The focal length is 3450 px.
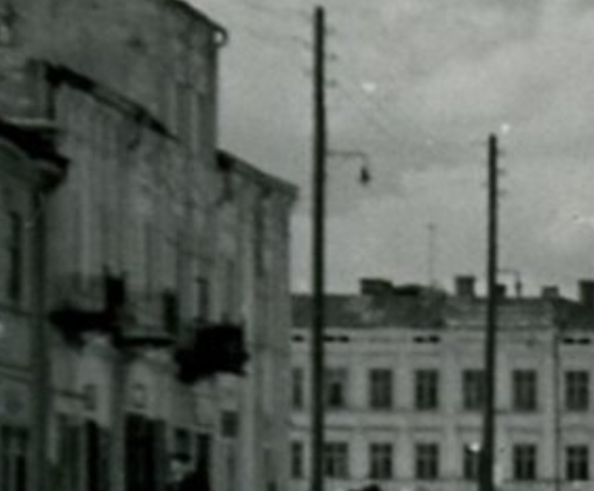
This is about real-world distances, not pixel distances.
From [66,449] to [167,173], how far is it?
8.43 metres

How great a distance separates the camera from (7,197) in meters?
52.2

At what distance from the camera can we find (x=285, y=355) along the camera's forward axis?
239 ft

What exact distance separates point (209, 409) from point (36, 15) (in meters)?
8.85

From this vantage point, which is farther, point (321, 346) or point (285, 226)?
point (285, 226)

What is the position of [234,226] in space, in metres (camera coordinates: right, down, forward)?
(-1.23, -0.38, 68.43)

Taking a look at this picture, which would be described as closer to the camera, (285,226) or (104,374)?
(104,374)

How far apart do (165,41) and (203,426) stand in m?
7.68

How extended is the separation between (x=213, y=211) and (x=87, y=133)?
10757 millimetres

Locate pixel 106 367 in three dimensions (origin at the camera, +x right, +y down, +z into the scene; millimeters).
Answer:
(-3187, 2043, 57643)

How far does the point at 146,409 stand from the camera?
60.5 meters

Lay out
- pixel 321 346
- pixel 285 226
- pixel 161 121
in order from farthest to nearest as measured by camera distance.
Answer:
1. pixel 285 226
2. pixel 161 121
3. pixel 321 346

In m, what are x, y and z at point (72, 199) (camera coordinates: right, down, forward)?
(-3.57, -0.74, 54.89)

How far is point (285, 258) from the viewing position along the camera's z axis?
73188 mm

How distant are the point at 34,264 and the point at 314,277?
440cm

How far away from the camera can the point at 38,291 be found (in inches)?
2120

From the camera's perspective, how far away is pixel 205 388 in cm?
6587

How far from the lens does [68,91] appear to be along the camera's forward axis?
5476 centimetres

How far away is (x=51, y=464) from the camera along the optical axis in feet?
177

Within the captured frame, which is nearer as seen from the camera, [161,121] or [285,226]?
[161,121]

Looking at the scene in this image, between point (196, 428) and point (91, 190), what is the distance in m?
10.5

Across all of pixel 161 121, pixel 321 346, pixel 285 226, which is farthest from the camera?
pixel 285 226

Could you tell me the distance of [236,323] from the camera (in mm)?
66747
